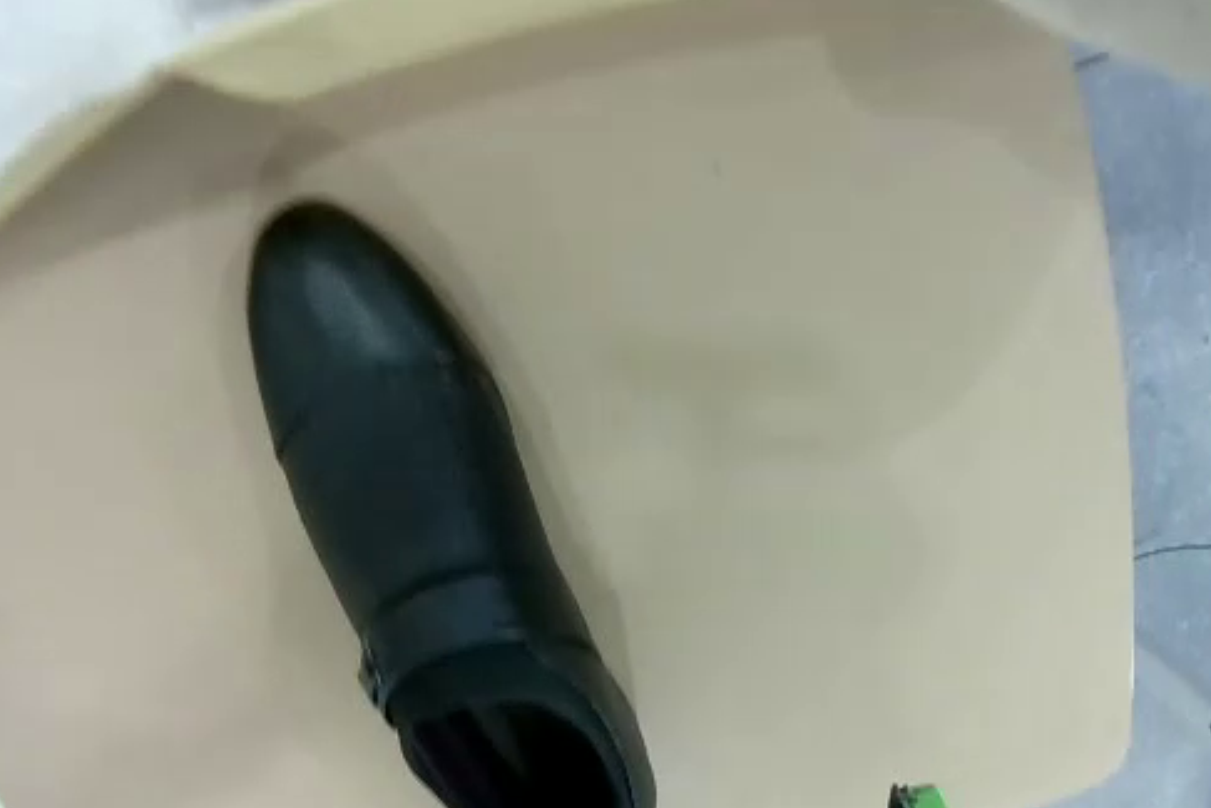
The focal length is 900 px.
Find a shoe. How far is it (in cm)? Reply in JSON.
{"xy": [443, 570], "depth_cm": 27.3}
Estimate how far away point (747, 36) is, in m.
0.292
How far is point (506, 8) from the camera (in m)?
0.237
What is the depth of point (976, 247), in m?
0.328
